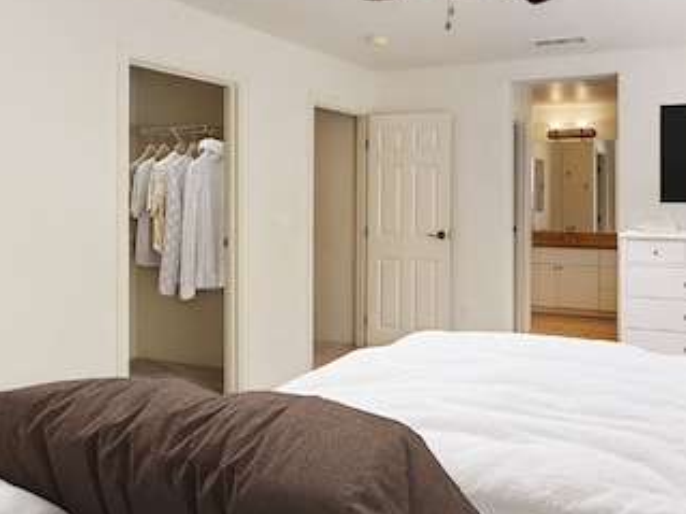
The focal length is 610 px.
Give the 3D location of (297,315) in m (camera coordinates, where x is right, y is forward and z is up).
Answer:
(-0.27, 4.55, -0.39)

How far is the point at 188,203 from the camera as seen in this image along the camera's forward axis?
14.6 feet

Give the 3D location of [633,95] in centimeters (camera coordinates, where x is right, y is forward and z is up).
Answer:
(212, 404, 118)

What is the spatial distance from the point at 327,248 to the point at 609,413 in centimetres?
432

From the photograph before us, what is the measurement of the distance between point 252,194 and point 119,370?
127 cm

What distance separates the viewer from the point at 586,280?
20.4 ft

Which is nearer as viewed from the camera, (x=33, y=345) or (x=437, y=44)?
(x=33, y=345)

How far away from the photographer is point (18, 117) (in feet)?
9.80

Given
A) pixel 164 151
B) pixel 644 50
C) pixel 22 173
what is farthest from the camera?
pixel 164 151

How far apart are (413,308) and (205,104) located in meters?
2.30

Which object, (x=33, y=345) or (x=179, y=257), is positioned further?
(x=179, y=257)

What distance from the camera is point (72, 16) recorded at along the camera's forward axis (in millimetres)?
3127

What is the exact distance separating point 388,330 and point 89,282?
101 inches

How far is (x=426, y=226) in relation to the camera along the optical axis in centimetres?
501

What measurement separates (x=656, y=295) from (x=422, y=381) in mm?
2588

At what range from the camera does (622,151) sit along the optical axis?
4.14 m

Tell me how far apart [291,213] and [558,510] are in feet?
11.4

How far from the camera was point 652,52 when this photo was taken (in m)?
3.92

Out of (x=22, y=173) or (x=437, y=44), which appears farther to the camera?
(x=437, y=44)

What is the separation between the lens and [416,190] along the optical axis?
5.01 metres

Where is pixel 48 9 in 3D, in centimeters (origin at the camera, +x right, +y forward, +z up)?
(-130, 304, 115)

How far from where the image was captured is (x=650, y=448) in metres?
1.24

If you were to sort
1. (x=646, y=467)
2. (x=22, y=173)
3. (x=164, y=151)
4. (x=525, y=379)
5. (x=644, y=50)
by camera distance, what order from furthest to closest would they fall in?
(x=164, y=151) → (x=644, y=50) → (x=22, y=173) → (x=525, y=379) → (x=646, y=467)
